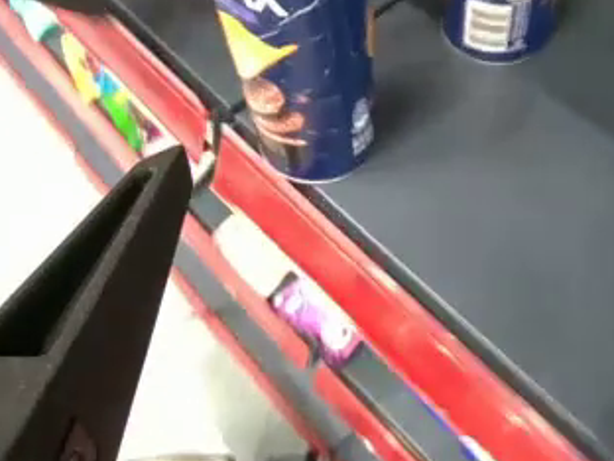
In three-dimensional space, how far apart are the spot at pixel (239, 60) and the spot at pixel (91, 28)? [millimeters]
Approximately 217 mm.
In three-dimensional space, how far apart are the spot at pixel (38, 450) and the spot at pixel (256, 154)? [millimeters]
Approximately 281 mm.
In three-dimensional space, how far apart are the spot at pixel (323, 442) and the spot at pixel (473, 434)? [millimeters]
Approximately 803 mm.
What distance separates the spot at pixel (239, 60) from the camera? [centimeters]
Approximately 28.0 cm.
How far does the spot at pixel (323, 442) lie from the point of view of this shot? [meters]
Approximately 1.062 m.
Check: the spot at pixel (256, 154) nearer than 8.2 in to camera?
No.
